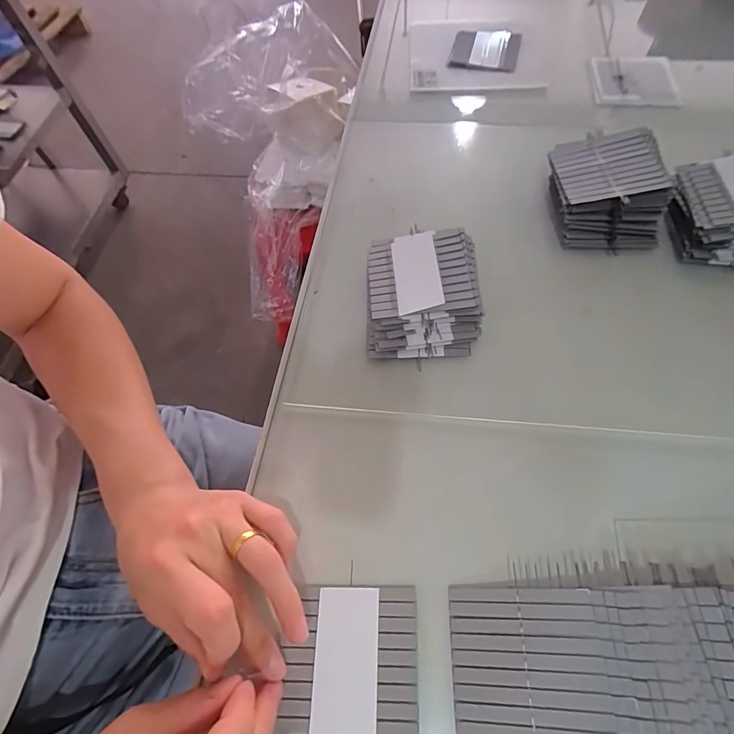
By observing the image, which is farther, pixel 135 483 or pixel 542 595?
pixel 135 483

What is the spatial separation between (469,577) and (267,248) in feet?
2.14

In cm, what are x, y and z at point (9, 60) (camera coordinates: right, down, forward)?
(-165.2, -142.2, 203.5)

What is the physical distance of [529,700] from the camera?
20.6 centimetres

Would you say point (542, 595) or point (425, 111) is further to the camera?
point (425, 111)

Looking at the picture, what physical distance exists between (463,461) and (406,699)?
14.0 centimetres

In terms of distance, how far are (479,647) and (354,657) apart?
7.1 cm

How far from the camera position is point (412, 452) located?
28.8cm

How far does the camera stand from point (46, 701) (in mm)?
292

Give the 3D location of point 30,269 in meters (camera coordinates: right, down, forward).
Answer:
(-0.237, -0.069, 0.305)

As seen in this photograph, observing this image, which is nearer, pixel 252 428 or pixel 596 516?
pixel 596 516

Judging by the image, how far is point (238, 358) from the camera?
1.30 meters

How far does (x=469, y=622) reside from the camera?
0.23m

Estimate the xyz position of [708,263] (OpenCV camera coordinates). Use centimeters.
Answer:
(29.3, -8.8, 33.8)

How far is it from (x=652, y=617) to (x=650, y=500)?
77 millimetres

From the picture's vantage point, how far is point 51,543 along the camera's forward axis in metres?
0.29

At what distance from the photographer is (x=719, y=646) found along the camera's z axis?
19.1 cm

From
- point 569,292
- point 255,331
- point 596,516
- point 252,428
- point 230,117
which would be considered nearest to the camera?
point 596,516

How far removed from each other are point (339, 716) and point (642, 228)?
0.42 meters

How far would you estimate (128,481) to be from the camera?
27.9 cm

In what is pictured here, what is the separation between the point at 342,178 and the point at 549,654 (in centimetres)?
42.0

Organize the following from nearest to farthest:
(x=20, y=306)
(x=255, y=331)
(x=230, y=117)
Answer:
(x=20, y=306)
(x=230, y=117)
(x=255, y=331)

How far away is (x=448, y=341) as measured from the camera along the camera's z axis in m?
0.31
